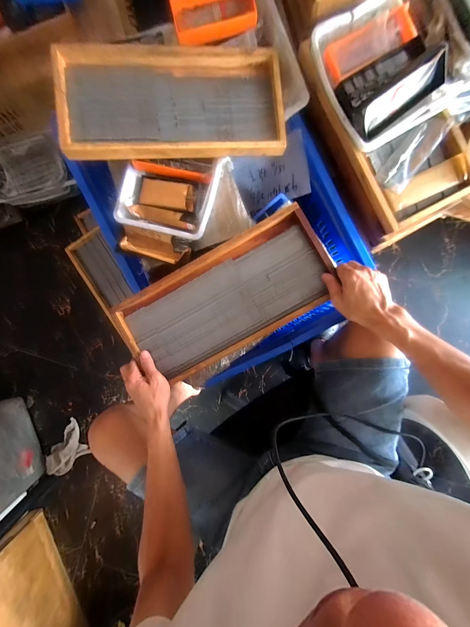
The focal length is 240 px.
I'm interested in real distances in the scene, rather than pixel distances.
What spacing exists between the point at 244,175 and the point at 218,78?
20.0 cm

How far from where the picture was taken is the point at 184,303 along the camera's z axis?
495 millimetres

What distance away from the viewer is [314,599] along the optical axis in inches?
7.65

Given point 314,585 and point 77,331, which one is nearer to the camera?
point 314,585

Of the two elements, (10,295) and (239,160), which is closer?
(239,160)

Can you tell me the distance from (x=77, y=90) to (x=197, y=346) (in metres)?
0.543

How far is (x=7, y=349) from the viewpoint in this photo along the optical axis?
3.442 ft

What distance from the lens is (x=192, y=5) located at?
50.3 centimetres

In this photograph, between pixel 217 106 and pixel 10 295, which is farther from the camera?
pixel 10 295

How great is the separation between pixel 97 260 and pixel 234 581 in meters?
0.876

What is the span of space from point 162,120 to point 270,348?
0.547 meters

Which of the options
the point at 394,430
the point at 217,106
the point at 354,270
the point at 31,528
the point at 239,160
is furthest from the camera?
the point at 31,528

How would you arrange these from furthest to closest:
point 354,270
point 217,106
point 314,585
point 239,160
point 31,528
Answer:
point 31,528
point 239,160
point 217,106
point 354,270
point 314,585

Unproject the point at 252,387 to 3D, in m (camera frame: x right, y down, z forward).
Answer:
(0.071, 0.305, 1.008)

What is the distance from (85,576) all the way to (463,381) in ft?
5.367

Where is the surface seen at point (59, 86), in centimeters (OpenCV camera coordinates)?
(-32.8, -42.3, 45.4)

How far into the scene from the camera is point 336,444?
18.54 inches

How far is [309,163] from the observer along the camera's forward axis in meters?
0.582

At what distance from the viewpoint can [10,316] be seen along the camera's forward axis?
1.047 meters

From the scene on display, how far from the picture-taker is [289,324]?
72.4cm

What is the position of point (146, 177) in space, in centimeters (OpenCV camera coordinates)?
(-19.7, -30.1, 53.7)

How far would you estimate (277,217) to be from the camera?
1.551ft

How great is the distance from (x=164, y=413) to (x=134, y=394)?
0.067 meters
